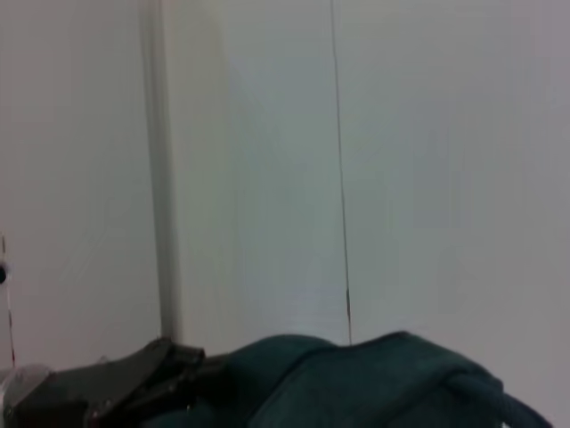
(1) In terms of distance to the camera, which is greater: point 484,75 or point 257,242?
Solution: point 257,242
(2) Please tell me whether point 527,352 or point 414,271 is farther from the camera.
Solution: point 414,271
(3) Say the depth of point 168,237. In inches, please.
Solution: 53.5
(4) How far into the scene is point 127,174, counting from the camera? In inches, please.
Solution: 51.7
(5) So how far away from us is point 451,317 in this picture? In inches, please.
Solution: 23.5
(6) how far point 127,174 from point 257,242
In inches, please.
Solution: 20.1
